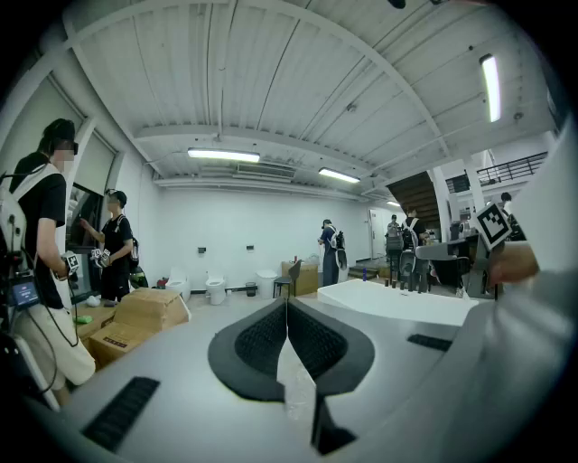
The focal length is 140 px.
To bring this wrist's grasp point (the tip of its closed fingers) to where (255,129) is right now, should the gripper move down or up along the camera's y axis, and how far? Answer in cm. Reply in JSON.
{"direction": "up", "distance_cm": 165.0}

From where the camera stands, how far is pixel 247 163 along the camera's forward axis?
2.492 m

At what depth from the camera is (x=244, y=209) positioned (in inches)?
127.66

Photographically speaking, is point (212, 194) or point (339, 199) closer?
point (212, 194)

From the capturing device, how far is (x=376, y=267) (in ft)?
11.266

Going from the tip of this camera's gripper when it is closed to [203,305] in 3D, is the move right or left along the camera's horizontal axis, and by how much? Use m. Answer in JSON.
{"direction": "left", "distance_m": 1.496}

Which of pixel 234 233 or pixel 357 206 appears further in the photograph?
pixel 357 206

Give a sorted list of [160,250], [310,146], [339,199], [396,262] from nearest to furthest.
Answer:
[310,146] → [160,250] → [396,262] → [339,199]

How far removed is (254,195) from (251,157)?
1379mm

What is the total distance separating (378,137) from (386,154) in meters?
0.656

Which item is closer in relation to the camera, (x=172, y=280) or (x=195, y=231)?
(x=172, y=280)

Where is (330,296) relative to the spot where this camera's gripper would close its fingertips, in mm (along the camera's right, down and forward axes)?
(456, 590, 1173)

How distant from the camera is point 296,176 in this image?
341.4cm

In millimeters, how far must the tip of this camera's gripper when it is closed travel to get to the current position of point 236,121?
2351

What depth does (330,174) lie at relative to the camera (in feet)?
8.561

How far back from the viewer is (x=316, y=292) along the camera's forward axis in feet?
9.228

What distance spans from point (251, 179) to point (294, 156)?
106.4 centimetres

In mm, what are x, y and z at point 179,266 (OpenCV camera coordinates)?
(-2339, 737, 2556)

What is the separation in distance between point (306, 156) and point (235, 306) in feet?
10.339

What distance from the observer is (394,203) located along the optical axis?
473.4cm

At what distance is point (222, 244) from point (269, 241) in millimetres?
1124

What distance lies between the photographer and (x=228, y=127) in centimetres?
163.4

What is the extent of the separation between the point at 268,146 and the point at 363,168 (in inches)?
81.05

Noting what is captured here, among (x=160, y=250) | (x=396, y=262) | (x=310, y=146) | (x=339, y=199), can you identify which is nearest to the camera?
(x=310, y=146)

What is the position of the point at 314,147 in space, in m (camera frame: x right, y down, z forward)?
(0.530, -1.502, 2.144)

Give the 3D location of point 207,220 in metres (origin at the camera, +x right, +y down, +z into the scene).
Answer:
(-1.782, -0.300, 2.903)

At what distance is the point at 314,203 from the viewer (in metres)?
4.020
